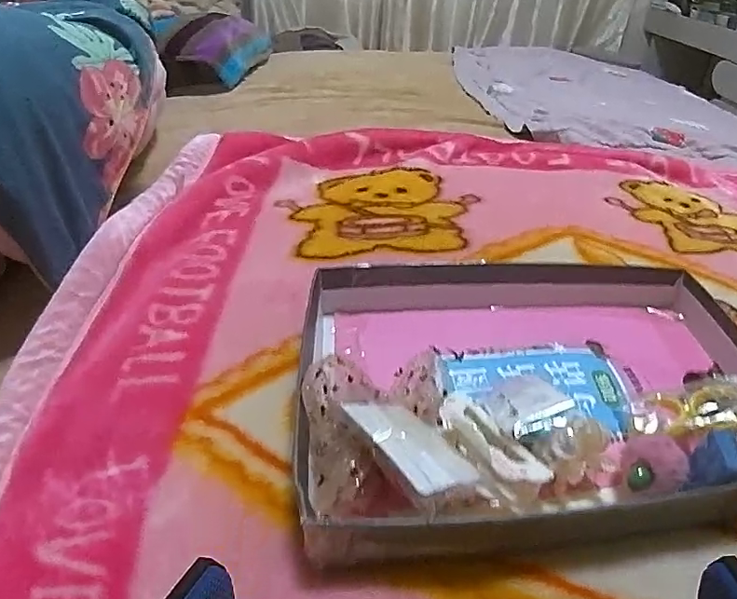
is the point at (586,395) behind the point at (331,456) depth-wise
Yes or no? yes
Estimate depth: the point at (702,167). about 754 millimetres
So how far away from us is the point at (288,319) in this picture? about 432 millimetres
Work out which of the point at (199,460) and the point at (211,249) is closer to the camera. the point at (199,460)
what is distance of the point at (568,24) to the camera about 2551 millimetres
